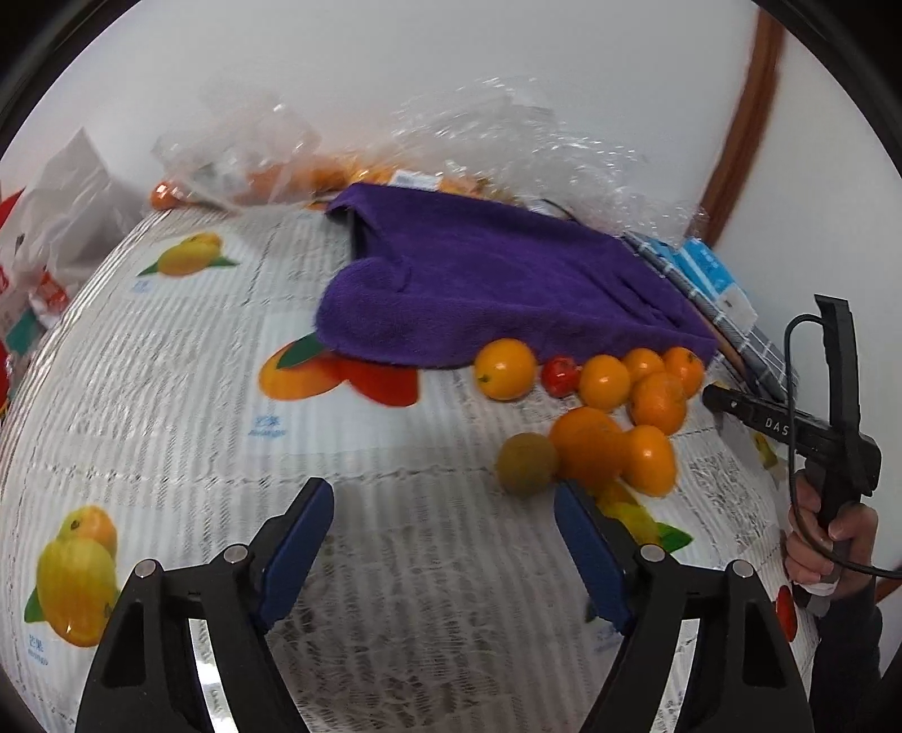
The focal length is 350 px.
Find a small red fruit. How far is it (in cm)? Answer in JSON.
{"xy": [561, 375], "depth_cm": 18.7}
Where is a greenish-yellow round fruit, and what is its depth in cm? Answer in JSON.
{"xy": [527, 464], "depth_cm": 13.6}
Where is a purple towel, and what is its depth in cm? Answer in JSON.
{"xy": [496, 288], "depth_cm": 25.6}
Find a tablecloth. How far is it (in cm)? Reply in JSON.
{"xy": [169, 395], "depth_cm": 13.0}
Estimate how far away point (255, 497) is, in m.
0.115
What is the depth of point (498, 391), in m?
0.170
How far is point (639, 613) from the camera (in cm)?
5.3
